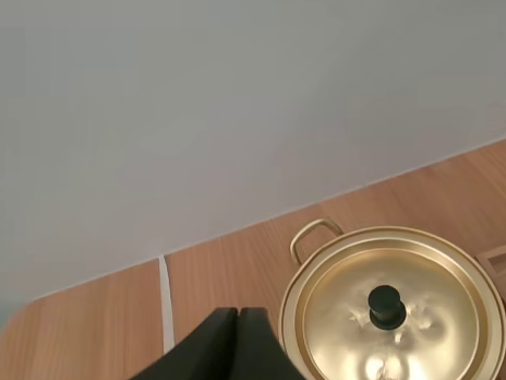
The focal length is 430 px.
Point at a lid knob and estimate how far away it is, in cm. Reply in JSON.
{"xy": [388, 311], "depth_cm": 30.6}
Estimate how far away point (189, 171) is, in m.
0.44
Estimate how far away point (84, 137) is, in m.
0.38
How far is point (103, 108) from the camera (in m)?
0.37
